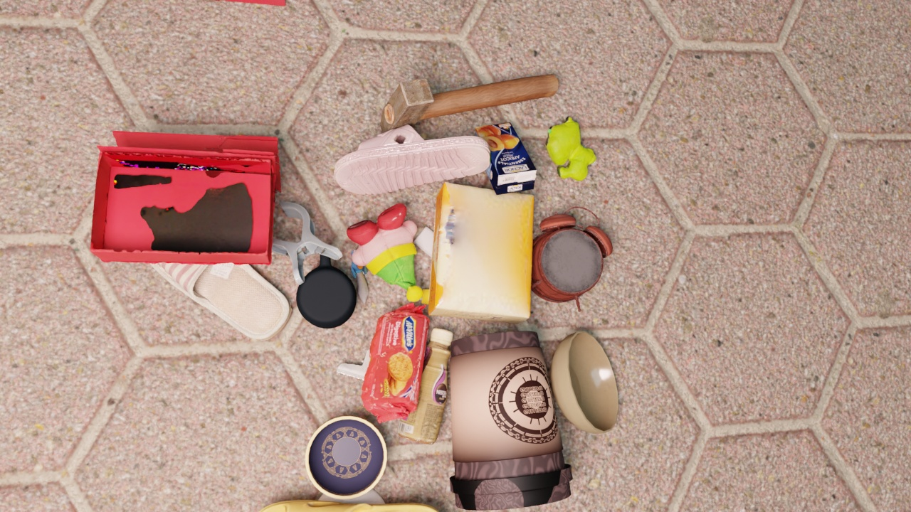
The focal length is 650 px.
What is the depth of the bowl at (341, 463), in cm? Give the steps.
Opposite edges: (346, 416), (346, 500)
Real span ~ 12.1 cm
Span in the image = 500 - 416 = 84 px
Distance = focal length * real span / span in the image = 650 * 12.1 / 84 = 93.6 cm
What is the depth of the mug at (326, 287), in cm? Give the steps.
Opposite edges: (345, 273), (308, 322)
Real span ~ 8.8 cm
Span in the image = sqrt((345 - 308)**2 + (322 - 273)**2) = 61 px
Distance = focal length * real span / span in the image = 650 * 8.8 / 61 = 93.8 cm
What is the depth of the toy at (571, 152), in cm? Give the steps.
Opposite edges: (554, 125), (584, 179)
Real span ~ 10.0 cm
Span in the image = sqrt((584 - 554)**2 + (179 - 125)**2) = 62 px
Distance = focal length * real span / span in the image = 650 * 10.0 / 62 = 104.8 cm
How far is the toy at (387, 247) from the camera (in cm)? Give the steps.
Opposite edges: (348, 227), (426, 302)
Real span ~ 16.0 cm
Span in the image = sqrt((426 - 348)**2 + (302 - 227)**2) = 108 px
Distance = focal length * real span / span in the image = 650 * 16.0 / 108 = 96.3 cm
